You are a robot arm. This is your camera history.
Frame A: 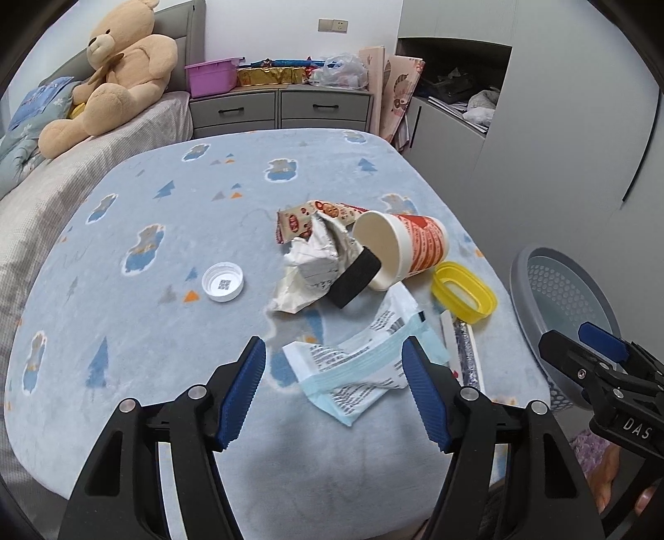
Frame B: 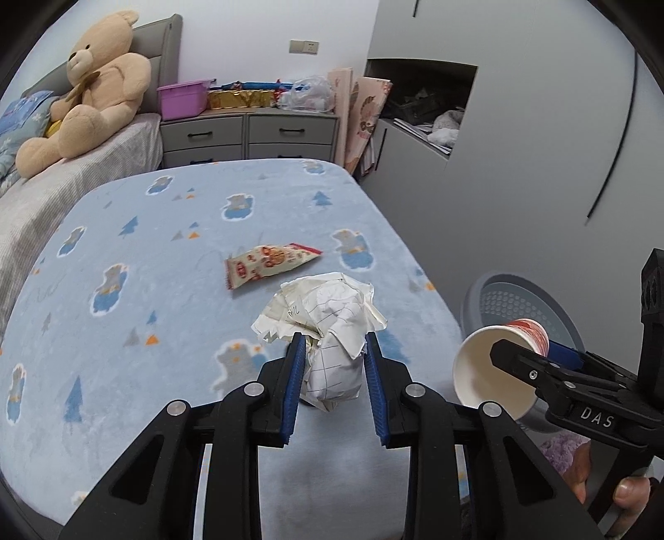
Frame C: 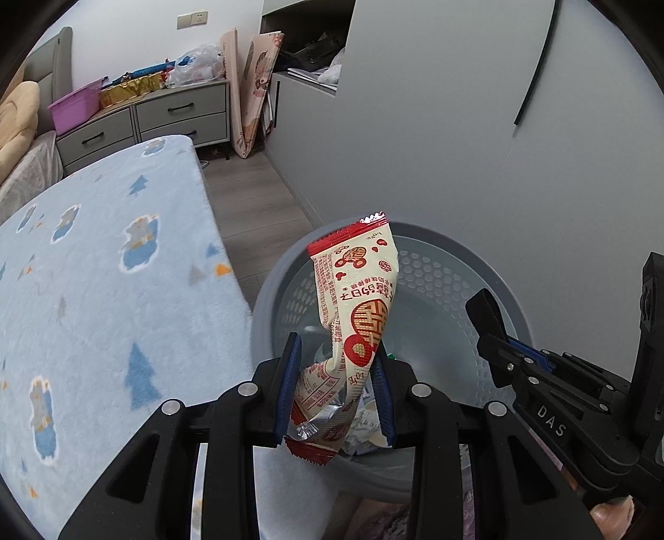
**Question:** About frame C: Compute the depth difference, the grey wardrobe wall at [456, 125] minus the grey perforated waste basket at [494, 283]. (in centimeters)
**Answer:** 8.4 cm

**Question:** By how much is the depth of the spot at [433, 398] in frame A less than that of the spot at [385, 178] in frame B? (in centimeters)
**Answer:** 108.9 cm

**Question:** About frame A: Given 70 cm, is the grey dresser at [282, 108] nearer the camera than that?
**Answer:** No

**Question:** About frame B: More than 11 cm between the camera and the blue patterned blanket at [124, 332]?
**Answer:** Yes

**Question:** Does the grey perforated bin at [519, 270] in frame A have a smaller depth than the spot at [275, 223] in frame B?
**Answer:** Yes

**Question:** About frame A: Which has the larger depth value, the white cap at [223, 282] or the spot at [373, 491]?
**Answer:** The white cap at [223, 282]

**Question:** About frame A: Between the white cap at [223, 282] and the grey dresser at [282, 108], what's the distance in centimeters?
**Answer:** 118.1 cm

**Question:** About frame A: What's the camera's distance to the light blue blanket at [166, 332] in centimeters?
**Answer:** 19.0 cm

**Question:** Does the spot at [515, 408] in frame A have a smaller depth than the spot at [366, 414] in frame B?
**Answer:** Yes

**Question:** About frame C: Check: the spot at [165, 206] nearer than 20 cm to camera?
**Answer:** No

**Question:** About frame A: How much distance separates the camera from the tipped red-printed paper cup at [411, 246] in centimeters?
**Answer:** 20.3 cm

